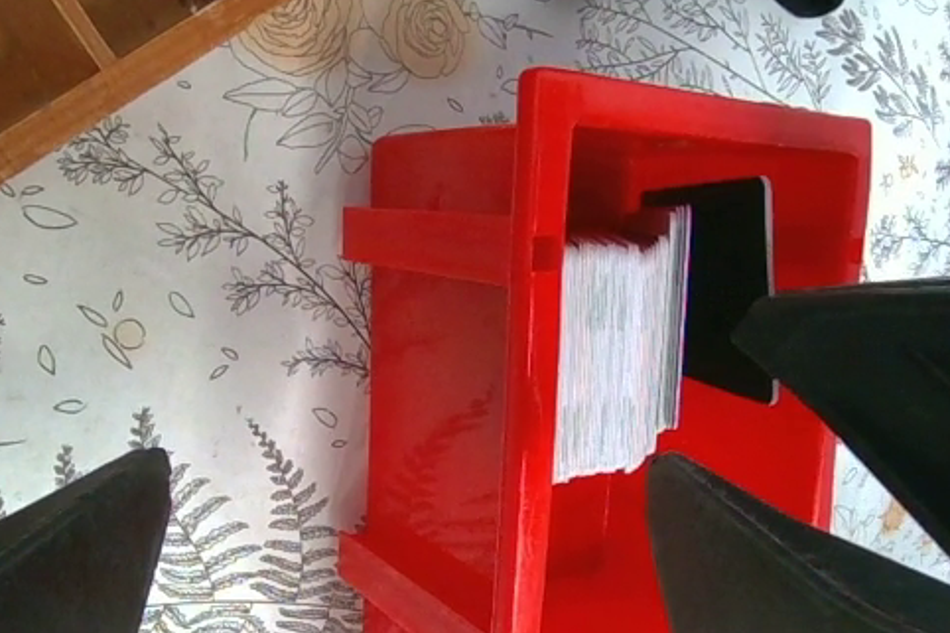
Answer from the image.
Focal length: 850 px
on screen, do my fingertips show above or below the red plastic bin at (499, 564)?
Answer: above
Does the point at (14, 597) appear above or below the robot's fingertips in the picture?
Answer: below
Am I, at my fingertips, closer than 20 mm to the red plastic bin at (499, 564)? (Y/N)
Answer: N
